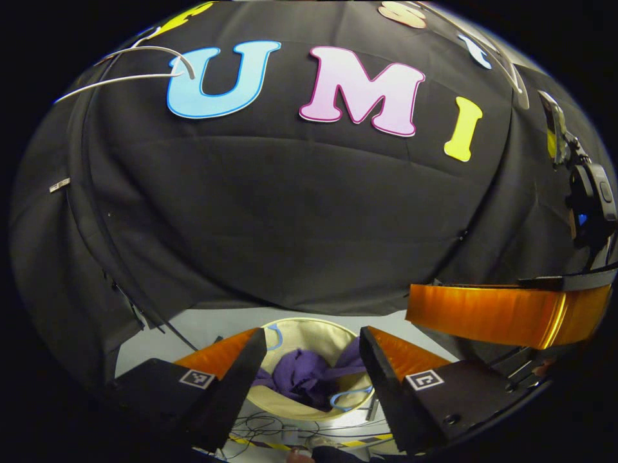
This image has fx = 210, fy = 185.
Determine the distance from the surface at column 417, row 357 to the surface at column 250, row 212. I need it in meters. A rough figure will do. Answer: 0.58 meters
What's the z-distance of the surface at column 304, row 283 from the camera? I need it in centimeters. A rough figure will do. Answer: 82 centimeters
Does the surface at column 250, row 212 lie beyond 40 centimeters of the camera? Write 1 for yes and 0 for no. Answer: 1
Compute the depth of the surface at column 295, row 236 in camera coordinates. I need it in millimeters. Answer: 667 millimeters
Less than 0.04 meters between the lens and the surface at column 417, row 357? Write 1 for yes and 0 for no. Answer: 0
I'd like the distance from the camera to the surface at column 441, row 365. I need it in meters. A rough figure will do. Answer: 0.07 meters
